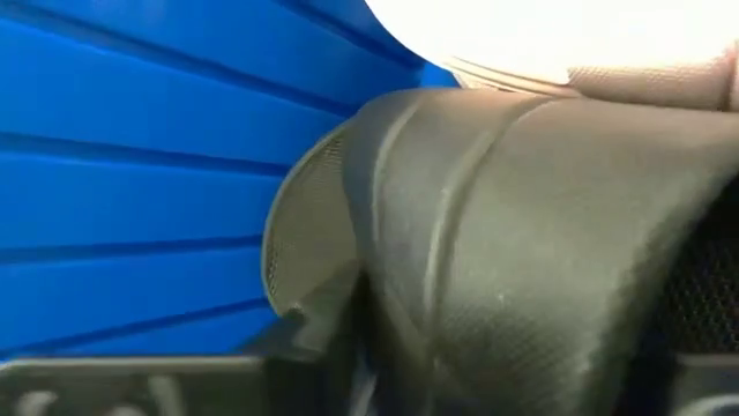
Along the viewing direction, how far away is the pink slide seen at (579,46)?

9.8 centimetres

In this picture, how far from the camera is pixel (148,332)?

13.6 centimetres

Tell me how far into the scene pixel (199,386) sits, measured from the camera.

3.5 centimetres

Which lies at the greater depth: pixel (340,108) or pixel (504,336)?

pixel (340,108)

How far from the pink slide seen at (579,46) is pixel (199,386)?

11.2 centimetres

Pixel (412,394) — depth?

7.5 centimetres

